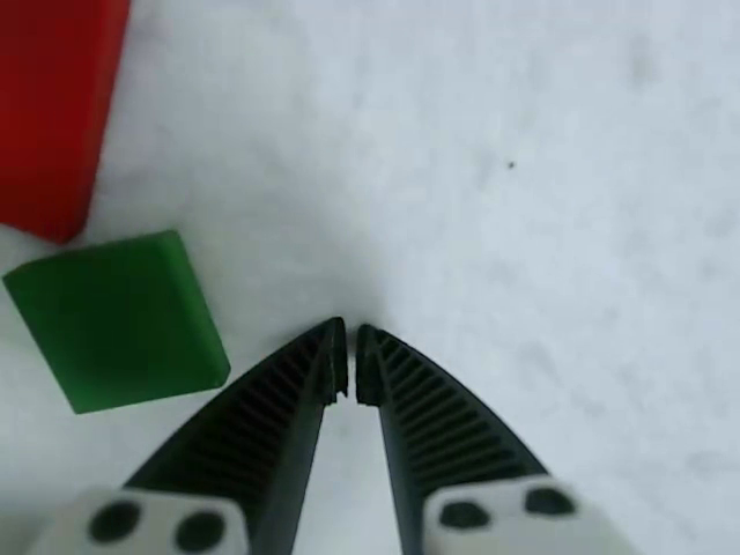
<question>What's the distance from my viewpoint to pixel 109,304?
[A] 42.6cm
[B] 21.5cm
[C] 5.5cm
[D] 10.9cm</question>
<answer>[D]</answer>
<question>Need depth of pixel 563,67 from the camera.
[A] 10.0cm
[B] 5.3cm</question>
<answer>[A]</answer>
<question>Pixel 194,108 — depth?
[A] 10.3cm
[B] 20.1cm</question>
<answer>[A]</answer>
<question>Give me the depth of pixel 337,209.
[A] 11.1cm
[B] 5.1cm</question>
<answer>[A]</answer>
